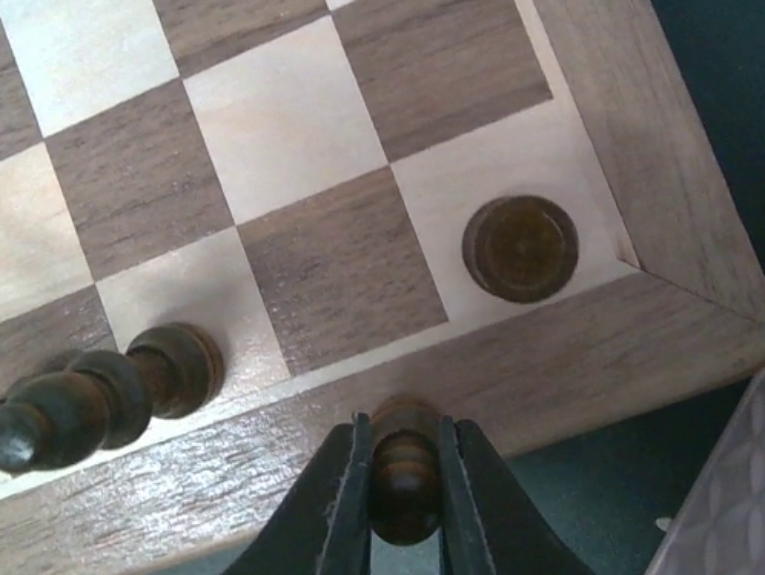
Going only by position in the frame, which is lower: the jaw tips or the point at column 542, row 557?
The point at column 542, row 557 is lower in the frame.
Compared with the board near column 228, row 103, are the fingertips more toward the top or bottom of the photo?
The fingertips are nearer the bottom of the photo than the board near column 228, row 103.
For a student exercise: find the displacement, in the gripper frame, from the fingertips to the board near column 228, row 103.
About 0.033 meters left, 0.047 meters up and 0.039 meters forward.
